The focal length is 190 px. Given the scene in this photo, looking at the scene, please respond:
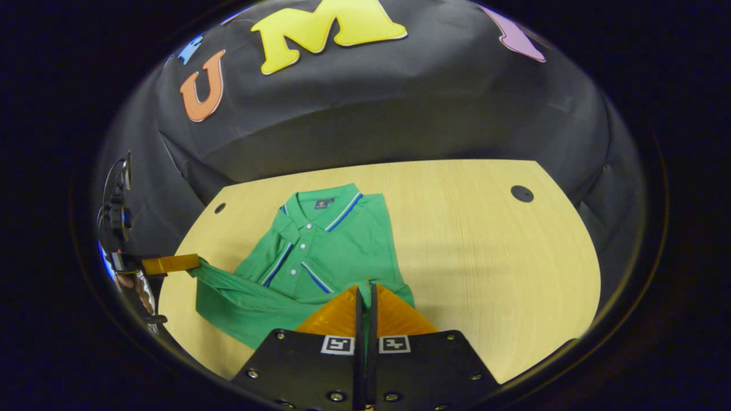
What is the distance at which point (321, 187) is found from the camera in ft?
1.403

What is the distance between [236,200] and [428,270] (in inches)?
23.39

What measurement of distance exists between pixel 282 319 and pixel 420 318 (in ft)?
0.654

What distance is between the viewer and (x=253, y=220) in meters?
0.396

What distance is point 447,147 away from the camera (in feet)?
1.267

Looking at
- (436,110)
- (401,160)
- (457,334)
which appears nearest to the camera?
(457,334)

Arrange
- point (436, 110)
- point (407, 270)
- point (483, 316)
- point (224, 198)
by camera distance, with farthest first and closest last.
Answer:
point (224, 198), point (436, 110), point (407, 270), point (483, 316)

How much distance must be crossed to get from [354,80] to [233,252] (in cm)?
49.3

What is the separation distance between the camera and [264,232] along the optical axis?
13.91 inches

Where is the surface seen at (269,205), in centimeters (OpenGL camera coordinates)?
(-24.2, 0.0, -42.4)

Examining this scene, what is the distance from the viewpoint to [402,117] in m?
0.348

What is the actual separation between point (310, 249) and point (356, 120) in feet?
1.031

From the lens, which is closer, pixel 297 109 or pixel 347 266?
pixel 347 266

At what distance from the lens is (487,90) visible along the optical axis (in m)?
0.245

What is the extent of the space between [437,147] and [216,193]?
2.940 feet

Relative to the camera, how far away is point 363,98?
0.325 meters

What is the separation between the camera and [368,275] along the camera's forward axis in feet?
0.760

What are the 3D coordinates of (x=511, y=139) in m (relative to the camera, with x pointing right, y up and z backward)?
(0.354, 0.186, -0.314)

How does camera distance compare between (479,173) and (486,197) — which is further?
(479,173)

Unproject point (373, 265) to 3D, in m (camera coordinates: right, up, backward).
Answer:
(0.011, -0.094, -0.243)

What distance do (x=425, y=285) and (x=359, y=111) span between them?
0.384 metres

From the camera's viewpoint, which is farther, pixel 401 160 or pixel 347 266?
pixel 401 160

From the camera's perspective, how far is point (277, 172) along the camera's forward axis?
0.527 metres
